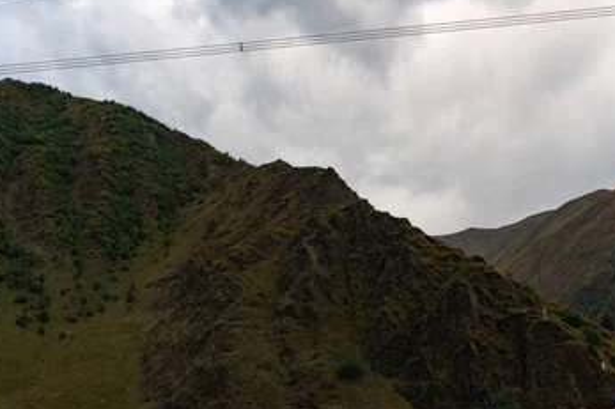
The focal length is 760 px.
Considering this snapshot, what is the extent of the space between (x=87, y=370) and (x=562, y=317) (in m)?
46.7

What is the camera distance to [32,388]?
71811 mm

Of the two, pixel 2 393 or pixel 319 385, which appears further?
pixel 2 393

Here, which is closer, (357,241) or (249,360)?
(249,360)

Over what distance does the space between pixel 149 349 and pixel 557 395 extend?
1534 inches

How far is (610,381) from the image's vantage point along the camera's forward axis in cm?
5911

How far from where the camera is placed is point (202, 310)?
242ft

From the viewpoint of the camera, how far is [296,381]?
2393 inches

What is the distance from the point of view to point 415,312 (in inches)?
2654

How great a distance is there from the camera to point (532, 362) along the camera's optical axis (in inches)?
2403

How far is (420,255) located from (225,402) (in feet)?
80.3

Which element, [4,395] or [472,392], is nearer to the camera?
[472,392]

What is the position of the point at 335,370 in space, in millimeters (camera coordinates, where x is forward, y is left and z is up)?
(61599, -2327, -13650)

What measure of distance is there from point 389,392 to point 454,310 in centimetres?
965

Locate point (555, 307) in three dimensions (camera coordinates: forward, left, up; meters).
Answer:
(78.21, -25.79, -10.73)

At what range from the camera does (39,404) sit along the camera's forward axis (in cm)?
6875

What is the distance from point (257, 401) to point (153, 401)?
12.1 m

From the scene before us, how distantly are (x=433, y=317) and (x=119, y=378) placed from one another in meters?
30.3

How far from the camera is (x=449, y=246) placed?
76959 mm

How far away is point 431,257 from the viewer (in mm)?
73654

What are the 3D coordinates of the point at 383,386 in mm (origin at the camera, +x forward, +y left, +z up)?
(61389, -6225, -14928)
